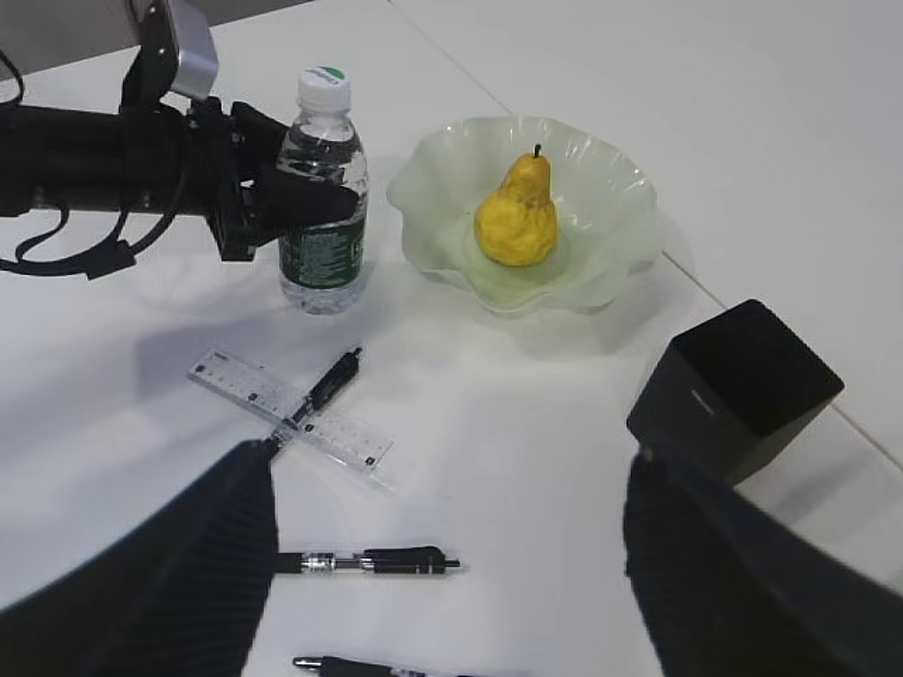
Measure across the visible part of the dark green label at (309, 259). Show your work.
True span ≈ 5.9 cm
Edges: (282, 265), (361, 248)
Apparent span = sqrt((361 - 282)^2 + (265 - 248)^2) = 81 px
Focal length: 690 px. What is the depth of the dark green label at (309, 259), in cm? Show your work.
Depth = focal length * true span / apparent span = 690 * 5.9 / 81 = 50.3 cm
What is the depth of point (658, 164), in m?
0.677
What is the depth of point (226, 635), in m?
0.096
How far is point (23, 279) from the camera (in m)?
0.540
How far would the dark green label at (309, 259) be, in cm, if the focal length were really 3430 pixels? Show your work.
Depth = focal length * true span / apparent span = 3430 * 5.9 / 81 = 249.8 cm
